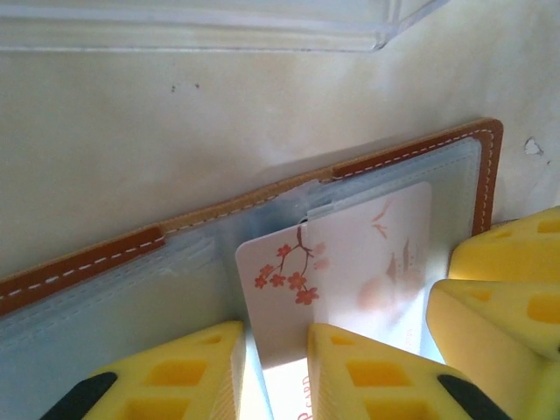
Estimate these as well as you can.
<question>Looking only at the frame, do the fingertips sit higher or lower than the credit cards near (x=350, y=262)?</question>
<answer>lower</answer>
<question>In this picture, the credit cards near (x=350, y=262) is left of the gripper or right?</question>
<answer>right</answer>
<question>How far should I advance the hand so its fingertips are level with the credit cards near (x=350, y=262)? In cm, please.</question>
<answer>1.3</answer>
